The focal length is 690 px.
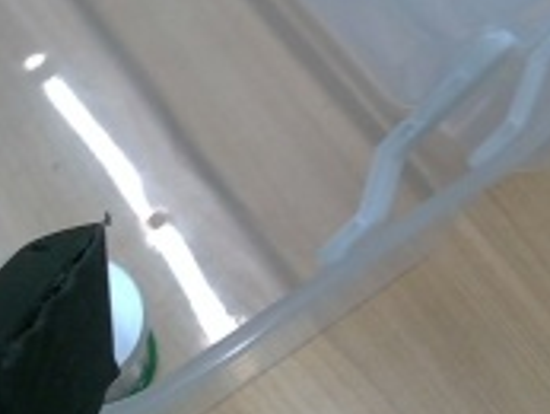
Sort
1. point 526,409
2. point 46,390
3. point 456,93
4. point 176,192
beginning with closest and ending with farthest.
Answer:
point 46,390 → point 456,93 → point 526,409 → point 176,192

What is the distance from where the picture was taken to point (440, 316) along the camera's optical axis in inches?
10.73

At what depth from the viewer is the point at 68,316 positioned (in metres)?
0.084

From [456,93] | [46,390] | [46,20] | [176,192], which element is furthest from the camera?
[46,20]

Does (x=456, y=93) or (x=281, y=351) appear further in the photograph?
(x=281, y=351)

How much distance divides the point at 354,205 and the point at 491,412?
9.8 cm

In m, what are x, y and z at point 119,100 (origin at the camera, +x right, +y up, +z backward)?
(-0.067, 0.046, -0.302)

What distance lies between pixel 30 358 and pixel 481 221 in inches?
9.80

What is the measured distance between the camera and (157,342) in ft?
0.845

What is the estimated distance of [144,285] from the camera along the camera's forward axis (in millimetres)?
267

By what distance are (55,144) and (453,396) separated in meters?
0.189

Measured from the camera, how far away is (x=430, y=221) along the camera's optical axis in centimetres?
18.7

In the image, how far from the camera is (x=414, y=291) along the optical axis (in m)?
0.277

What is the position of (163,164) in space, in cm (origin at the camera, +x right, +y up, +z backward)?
(-4.6, 1.8, -29.0)

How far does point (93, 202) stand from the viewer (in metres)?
0.280

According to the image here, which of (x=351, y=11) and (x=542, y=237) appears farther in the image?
(x=351, y=11)

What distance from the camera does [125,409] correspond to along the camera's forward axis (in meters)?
0.156

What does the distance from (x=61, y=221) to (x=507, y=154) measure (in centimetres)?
17.1

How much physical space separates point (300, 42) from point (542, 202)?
0.431ft

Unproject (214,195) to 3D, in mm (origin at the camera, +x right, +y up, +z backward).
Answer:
(-25, 4, -286)

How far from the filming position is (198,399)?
0.250 m

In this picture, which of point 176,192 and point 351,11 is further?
point 351,11

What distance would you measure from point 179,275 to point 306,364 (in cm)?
6.0
